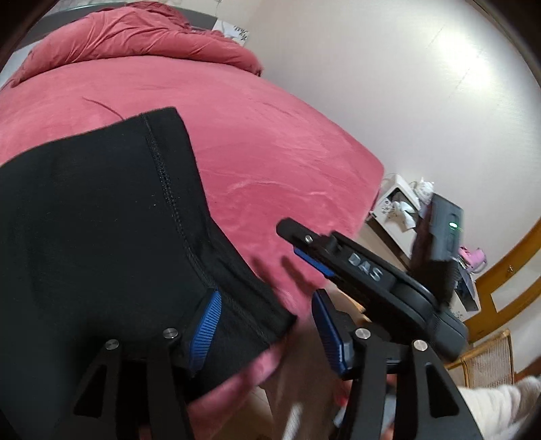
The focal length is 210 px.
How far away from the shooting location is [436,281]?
4.40 inches

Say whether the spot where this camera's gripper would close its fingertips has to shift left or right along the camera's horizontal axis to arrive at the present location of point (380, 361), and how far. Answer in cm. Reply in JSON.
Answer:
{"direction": "right", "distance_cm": 4.1}

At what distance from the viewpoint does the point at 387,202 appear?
145.2cm

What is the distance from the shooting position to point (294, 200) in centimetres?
33.4

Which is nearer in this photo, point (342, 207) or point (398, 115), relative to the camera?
point (342, 207)

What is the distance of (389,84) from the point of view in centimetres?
116.0

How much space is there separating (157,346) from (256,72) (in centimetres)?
181.2

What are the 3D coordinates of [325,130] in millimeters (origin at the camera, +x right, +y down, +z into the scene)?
(258, -471, 808)

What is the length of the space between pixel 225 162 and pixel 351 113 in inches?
68.58

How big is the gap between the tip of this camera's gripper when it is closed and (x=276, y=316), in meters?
0.056

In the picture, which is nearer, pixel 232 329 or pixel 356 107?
pixel 232 329

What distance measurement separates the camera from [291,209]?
0.316 m

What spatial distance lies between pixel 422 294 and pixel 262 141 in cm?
40.7

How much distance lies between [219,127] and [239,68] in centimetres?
121.4

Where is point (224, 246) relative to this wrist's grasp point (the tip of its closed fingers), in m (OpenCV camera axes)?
(-0.042, -0.026, 0.072)

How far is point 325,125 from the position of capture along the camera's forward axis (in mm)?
889

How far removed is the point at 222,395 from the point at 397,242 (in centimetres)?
180.9

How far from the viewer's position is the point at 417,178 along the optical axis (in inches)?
55.80

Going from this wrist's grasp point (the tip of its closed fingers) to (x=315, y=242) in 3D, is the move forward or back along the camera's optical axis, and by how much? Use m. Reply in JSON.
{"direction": "forward", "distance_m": 0.050}

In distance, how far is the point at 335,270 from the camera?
160 mm

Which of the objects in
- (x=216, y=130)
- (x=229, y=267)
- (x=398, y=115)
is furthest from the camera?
(x=398, y=115)

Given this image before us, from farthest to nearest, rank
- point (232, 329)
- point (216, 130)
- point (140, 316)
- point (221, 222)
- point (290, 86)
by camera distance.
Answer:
point (290, 86) > point (216, 130) > point (221, 222) > point (232, 329) > point (140, 316)

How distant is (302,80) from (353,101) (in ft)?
1.792

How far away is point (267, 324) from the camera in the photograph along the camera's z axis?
16.7cm

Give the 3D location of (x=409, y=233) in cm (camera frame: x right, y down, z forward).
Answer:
(117.0, -3.6, 142.4)

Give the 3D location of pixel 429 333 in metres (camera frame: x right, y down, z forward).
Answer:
(0.110, 0.065, 0.097)

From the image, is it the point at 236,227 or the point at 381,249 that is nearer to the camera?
the point at 236,227
